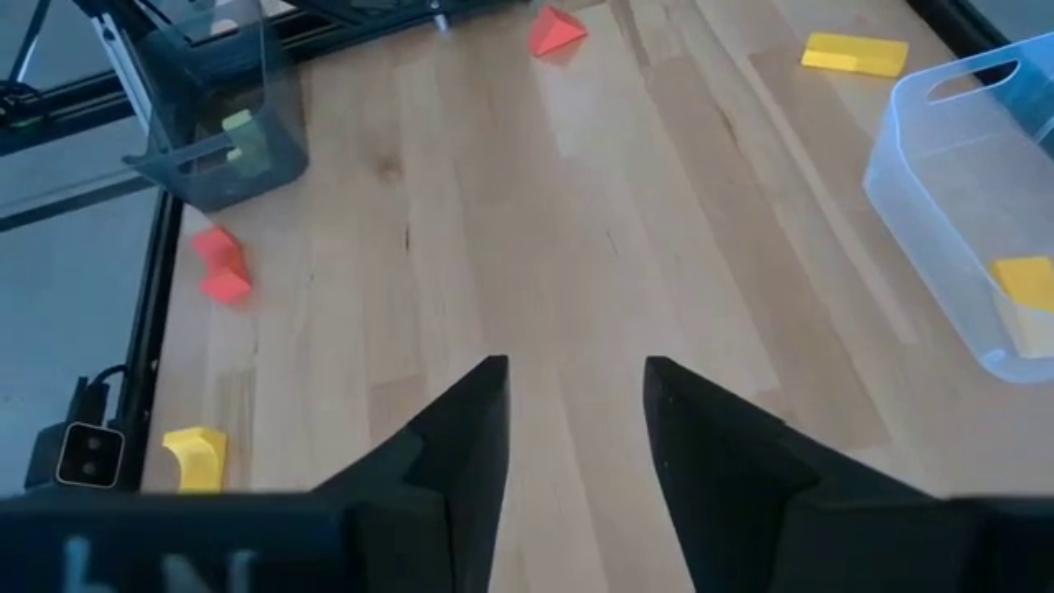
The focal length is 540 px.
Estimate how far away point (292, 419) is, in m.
0.40
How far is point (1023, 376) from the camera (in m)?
0.32
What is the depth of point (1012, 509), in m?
0.04
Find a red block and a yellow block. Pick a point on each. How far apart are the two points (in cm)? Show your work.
Red block: pixel (224, 285), depth: about 45.0 cm
Yellow block: pixel (835, 51), depth: about 44.6 cm
Offset across the image: about 55.0 cm
Depth offset = 45.0 - 44.6 = 0.4 cm
Distance = sqrt(offset across the image^2 + depth offset^2) = sqrt(55.0^2 + 0.4^2) = 55.0 cm
